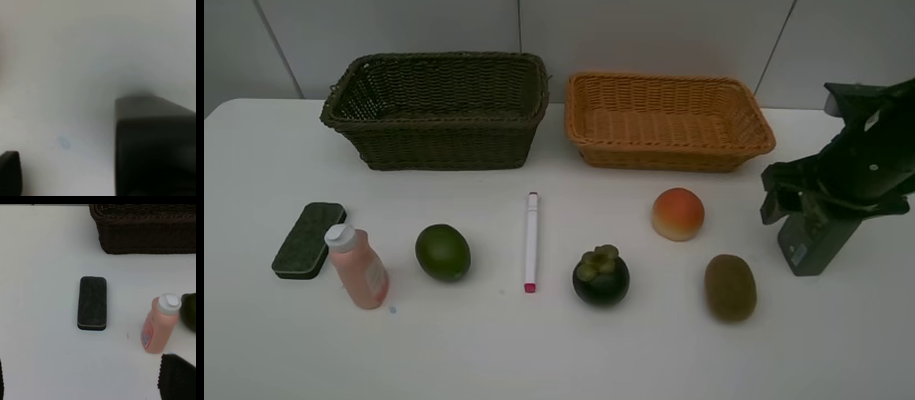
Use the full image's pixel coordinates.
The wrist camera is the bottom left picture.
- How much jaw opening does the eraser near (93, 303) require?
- To fit around the eraser near (93, 303), the fingers should spread 0.043 metres.
